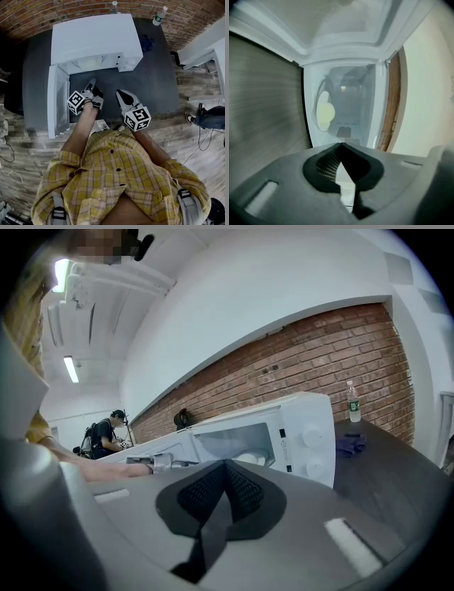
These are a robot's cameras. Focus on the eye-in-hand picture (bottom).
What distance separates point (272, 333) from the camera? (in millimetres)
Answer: Close to 615 mm.
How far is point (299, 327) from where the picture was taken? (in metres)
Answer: 0.52 m, roughly.
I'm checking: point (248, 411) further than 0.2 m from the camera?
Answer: yes
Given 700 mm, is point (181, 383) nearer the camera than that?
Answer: no
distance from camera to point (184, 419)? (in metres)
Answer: Somewhere near 1.05 m.
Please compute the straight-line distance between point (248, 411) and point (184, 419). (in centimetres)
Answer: Around 92 cm.
